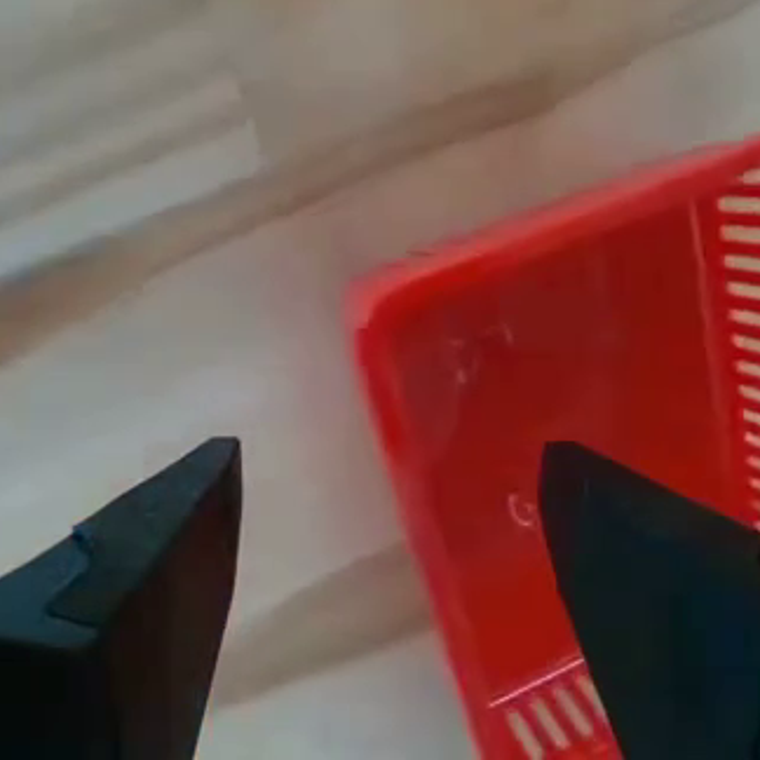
**how far is the red basket seen at (714,322) in front of gripper along the direction its pointing**
approximately 8.3 cm

**Compared with the jaws, is the red basket seen at (714,322) on the left or the right?**
right

